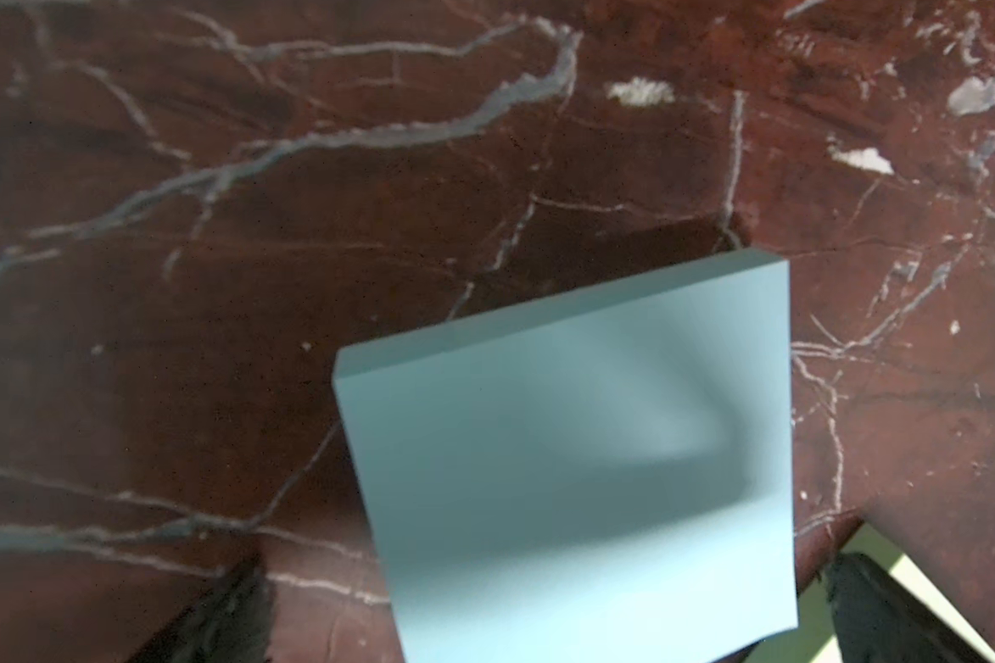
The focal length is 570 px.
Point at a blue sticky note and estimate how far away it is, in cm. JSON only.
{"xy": [572, 430], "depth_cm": 9.1}
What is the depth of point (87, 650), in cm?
9.2
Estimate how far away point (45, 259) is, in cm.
7.8
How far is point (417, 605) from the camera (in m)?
0.092
